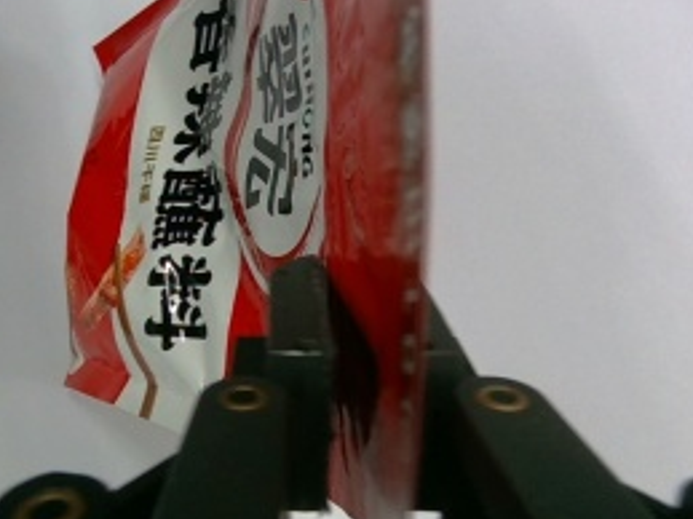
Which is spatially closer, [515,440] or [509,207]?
[515,440]

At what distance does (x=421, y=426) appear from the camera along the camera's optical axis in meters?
0.079

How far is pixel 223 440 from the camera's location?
64 mm

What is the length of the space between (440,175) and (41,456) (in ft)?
0.700

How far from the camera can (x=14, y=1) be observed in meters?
0.277

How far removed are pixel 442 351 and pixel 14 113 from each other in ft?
0.843

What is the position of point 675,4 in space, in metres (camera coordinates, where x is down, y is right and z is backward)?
(-0.138, 0.177, -0.333)

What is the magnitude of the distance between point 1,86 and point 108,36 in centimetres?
5.8

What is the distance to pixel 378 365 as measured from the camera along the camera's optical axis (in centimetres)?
8.4

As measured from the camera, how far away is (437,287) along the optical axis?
0.265 m

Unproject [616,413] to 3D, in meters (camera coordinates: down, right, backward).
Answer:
(0.066, 0.115, -0.259)

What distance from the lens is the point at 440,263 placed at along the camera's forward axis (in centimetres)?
26.9

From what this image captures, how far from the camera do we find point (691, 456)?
0.846 feet

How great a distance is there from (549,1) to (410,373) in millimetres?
306

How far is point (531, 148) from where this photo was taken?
0.963 feet

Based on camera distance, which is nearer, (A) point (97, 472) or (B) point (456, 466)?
(B) point (456, 466)

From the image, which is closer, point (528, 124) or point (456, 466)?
point (456, 466)
